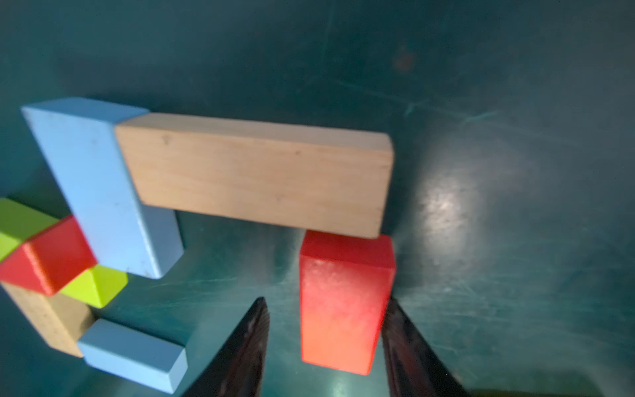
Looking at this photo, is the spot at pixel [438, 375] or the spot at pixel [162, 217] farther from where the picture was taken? the spot at pixel [162, 217]
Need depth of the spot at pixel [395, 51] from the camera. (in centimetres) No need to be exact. 5 cm
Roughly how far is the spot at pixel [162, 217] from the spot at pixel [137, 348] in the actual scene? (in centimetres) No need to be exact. 10 cm
